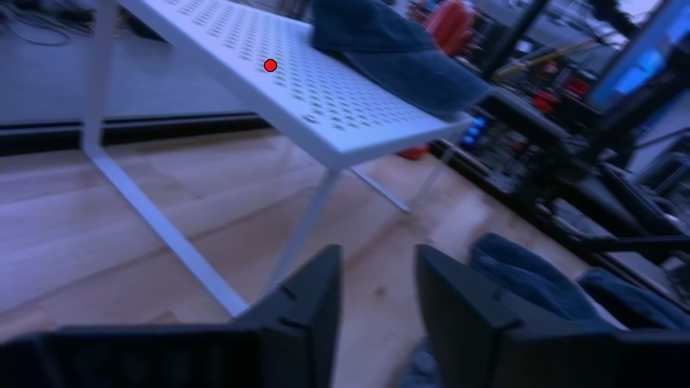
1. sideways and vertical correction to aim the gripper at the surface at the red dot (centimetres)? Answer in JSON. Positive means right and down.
{"right_cm": -6.0, "down_cm": -5.9}
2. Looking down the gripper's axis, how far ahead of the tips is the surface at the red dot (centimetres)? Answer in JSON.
{"value_cm": 13.9}
